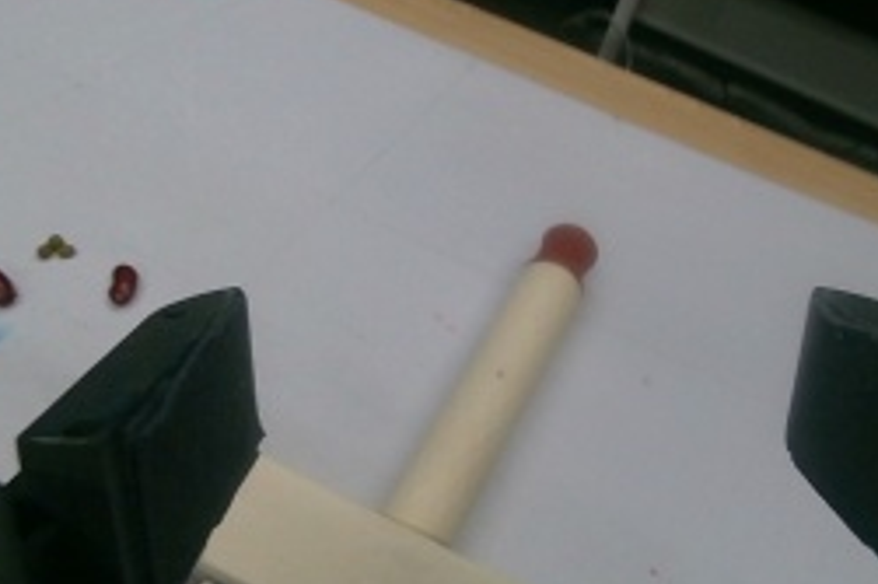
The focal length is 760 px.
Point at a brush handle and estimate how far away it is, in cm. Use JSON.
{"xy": [456, 456], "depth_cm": 22.5}
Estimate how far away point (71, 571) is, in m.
0.066
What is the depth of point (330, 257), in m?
0.275
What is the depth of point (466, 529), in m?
0.212
